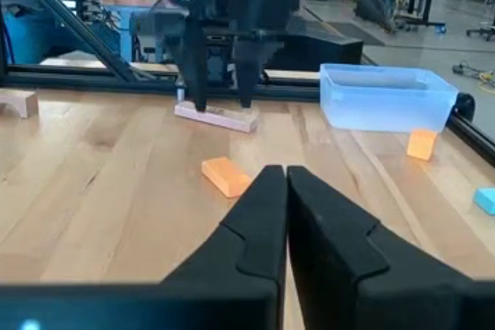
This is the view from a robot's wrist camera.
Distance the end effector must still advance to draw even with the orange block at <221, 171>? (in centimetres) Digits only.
35.0
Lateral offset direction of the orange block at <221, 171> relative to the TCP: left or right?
left
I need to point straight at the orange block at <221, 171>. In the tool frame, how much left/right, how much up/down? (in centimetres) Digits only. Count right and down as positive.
[-4.1, 18.1]
